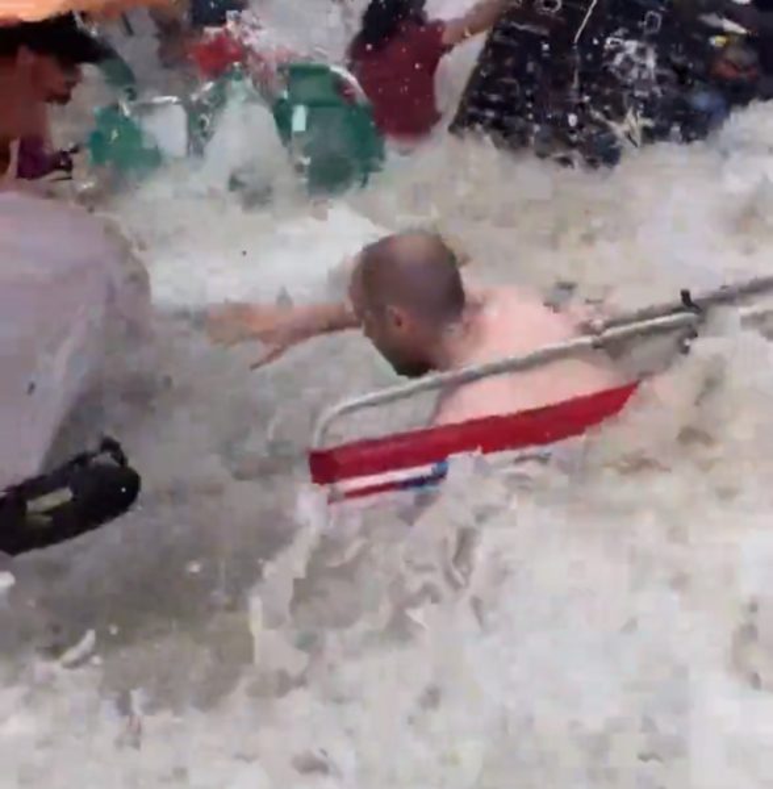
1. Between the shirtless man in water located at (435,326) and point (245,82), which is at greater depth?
point (245,82)
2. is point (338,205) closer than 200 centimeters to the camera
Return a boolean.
false
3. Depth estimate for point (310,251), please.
441.8 centimeters
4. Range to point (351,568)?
363.3 centimeters
